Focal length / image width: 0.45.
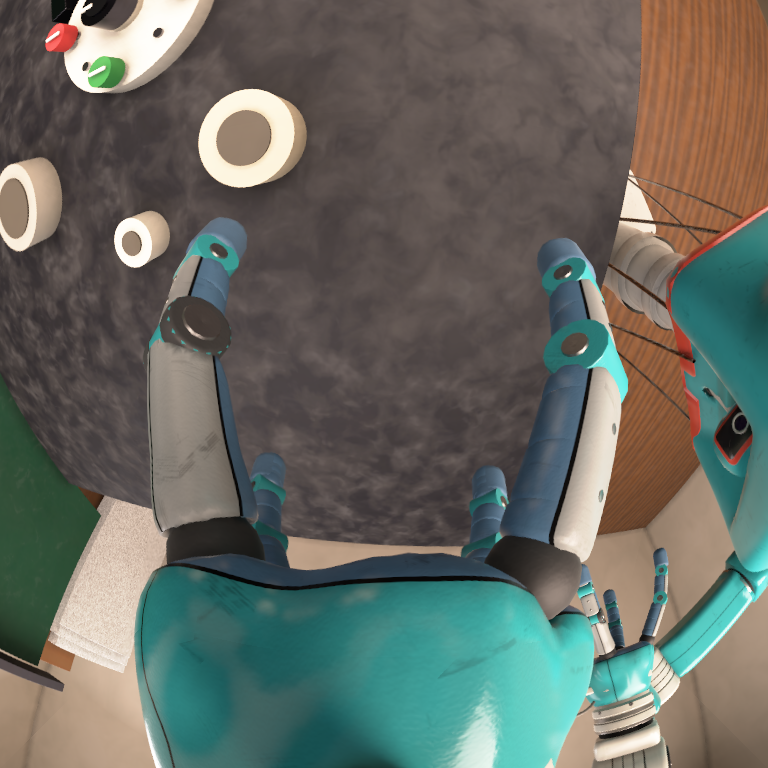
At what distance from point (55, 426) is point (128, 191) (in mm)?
642

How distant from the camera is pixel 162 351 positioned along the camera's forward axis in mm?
53

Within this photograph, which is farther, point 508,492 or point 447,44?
point 508,492

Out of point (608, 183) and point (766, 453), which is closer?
point (766, 453)

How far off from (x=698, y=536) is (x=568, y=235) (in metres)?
2.673

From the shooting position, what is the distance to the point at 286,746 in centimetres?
1.9

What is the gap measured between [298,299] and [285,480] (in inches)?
13.69

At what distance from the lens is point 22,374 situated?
473mm

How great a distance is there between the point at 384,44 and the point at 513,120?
146 mm

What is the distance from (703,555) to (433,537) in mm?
2400

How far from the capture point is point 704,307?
0.746 feet

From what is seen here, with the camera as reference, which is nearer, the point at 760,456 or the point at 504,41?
the point at 760,456

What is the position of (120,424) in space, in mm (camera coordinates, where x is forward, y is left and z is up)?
(534, 508, -78)

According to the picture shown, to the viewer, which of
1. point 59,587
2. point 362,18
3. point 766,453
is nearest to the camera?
point 766,453

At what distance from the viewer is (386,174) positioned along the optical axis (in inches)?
11.80

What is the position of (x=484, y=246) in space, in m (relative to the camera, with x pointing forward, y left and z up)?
(0.340, -0.107, 0.146)

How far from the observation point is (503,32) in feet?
0.645

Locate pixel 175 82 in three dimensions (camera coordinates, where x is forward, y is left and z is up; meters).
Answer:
(0.223, 0.223, 0.322)

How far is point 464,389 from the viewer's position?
45.4cm

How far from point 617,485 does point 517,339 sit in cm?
202.8

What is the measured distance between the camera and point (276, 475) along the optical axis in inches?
5.67

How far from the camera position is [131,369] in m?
0.454

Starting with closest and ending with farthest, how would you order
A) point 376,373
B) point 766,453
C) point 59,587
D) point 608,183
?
point 766,453
point 608,183
point 376,373
point 59,587
